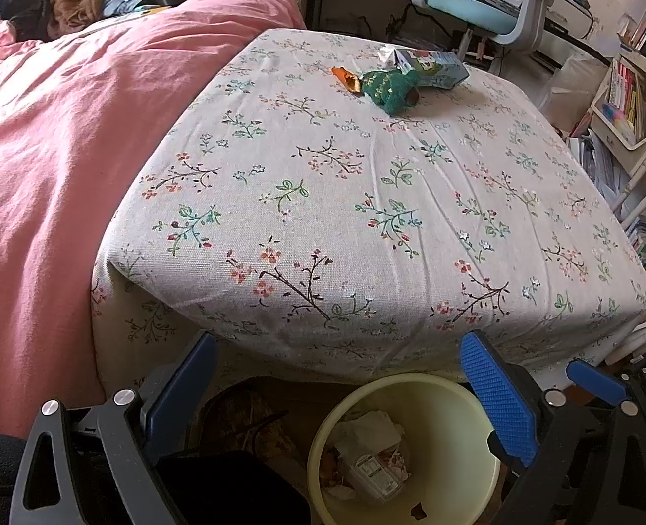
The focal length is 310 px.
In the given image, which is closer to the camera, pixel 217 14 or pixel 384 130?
pixel 384 130

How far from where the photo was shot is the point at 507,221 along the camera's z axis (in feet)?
0.69

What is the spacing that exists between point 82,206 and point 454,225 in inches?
10.45

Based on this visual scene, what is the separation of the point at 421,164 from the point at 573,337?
0.21 meters

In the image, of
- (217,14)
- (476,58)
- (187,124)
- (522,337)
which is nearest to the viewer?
(522,337)

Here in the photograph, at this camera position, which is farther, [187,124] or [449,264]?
[187,124]

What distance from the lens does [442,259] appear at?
17.9cm

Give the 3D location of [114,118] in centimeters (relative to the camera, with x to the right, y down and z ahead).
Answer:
(-18.4, -12.2, 19.8)

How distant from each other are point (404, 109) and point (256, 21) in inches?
13.58

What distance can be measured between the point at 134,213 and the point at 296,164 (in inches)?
4.70

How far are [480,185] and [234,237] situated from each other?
0.661 ft

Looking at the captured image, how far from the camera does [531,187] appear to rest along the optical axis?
0.24m

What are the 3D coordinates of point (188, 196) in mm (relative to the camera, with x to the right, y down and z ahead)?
(-89, -42, 184)

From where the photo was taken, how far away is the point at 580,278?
0.18 metres

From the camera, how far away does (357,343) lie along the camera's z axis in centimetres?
20.1

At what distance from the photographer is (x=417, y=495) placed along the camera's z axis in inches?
13.62

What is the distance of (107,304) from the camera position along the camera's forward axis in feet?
0.54

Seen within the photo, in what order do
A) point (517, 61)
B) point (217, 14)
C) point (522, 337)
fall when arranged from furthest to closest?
point (517, 61) → point (217, 14) → point (522, 337)

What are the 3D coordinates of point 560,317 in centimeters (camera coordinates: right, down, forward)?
(17.2, 4.3, 17.1)

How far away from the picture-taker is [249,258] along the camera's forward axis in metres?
0.16

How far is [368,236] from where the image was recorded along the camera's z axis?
183mm

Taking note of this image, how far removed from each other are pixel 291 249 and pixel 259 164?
0.08m

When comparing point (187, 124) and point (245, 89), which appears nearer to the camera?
point (187, 124)
